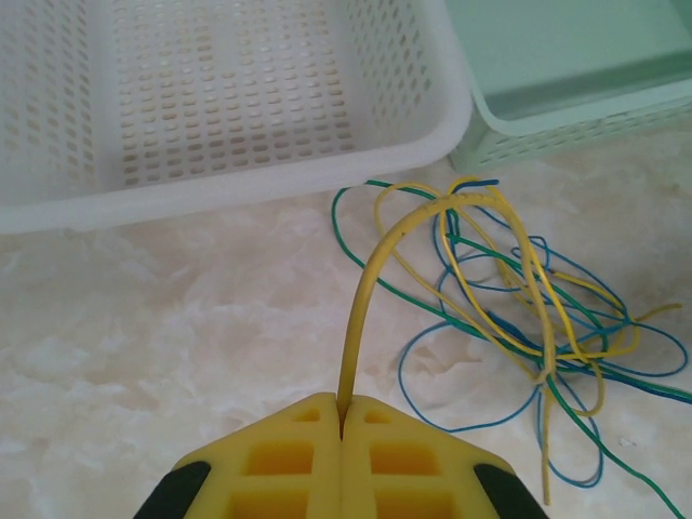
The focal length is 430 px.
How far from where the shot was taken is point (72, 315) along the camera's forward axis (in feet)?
0.939

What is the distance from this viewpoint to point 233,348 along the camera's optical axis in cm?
28.3

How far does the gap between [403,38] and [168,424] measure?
28.0 cm

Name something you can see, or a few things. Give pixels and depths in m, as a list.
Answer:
- pale green basket (573,65): 0.344 m
- marble-look table (162,324): 0.286 m
- white basket (216,108): 0.322 m

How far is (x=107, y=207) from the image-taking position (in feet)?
0.638

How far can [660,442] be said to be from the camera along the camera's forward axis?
276 millimetres

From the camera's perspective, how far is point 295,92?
326 millimetres

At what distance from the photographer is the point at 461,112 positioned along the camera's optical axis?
8.37 inches

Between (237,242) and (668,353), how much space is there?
1.016ft

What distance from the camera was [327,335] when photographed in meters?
0.287

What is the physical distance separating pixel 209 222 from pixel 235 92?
0.104 m

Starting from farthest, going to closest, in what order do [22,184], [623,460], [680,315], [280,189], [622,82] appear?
[622,82]
[680,315]
[623,460]
[22,184]
[280,189]

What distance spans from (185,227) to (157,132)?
0.253ft

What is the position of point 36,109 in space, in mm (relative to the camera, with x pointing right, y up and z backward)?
(-182, 92, -253)

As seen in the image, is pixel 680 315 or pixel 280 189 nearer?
pixel 280 189

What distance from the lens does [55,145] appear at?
0.861ft

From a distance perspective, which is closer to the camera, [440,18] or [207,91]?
[440,18]

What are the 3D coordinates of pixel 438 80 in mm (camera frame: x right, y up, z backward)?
(52, 96, -222)
